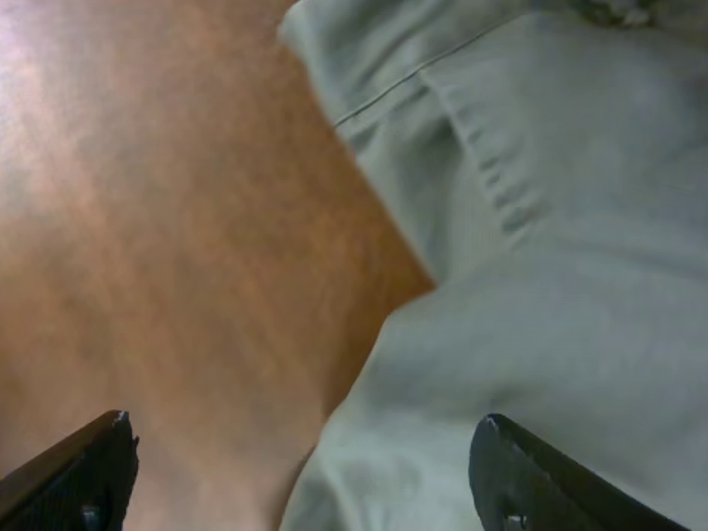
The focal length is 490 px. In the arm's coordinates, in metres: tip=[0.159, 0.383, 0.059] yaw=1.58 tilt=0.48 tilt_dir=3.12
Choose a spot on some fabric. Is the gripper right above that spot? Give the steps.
Fabric: pixel (566, 141)
Where the gripper would land: (301, 373)
Offset right in the image ≈ 0.076 m
Offset up in the image ≈ 0.070 m
Image right, in the arm's axes = (cos(yaw), sin(yaw)) = (cos(1.58), sin(1.58)) = (-0.009, 1.000)
Image up, in the arm's axes = (-sin(yaw), cos(yaw)) = (-1.000, -0.009)
Move = offset right × image right + offset up × image up = 0.076 × (-0.009, 1.000) + 0.070 × (-1.000, -0.009) = (-0.071, 0.075) m
Goal = tip + move = (0.159, 0.383) + (-0.071, 0.075) = (0.088, 0.458) m
Distance to move = √((-0.071)² + 0.075²) = 0.103 m
Lined up (within 0.02 m)? 0.103 ≥ 0.02, so no
